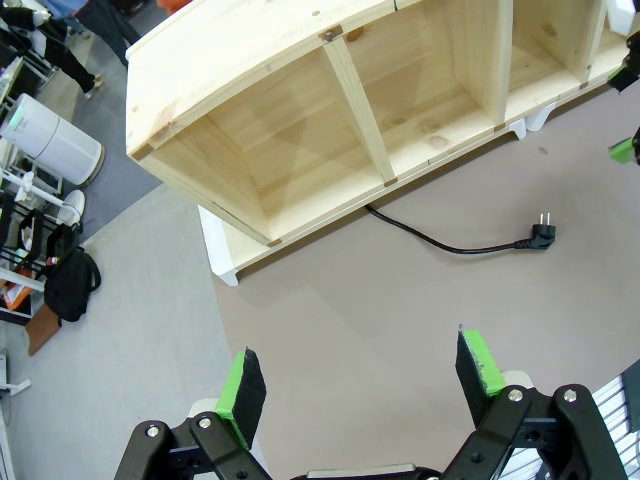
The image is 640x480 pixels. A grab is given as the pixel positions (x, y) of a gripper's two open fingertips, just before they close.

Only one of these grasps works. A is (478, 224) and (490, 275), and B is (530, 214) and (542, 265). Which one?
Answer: B

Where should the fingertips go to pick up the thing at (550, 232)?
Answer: [[519, 236], [521, 257]]

